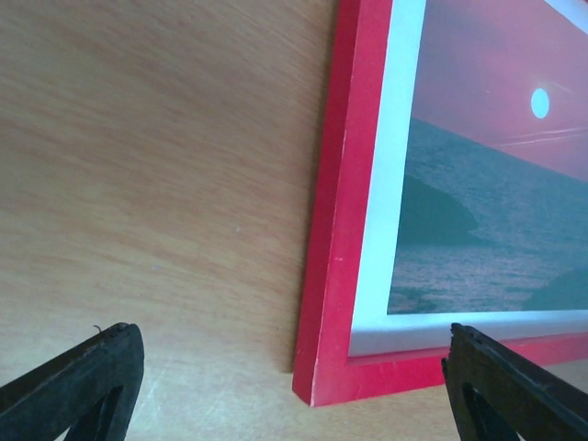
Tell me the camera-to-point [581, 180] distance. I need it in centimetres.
34.4 centimeters
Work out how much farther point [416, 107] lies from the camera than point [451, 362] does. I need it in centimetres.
14.4 centimeters
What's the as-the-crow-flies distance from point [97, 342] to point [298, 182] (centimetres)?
13.6 centimeters
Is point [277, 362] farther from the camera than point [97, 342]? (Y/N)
Y
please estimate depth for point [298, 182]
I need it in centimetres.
19.8 centimeters
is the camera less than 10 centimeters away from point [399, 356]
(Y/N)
N
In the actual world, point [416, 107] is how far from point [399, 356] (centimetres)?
15.9 centimeters
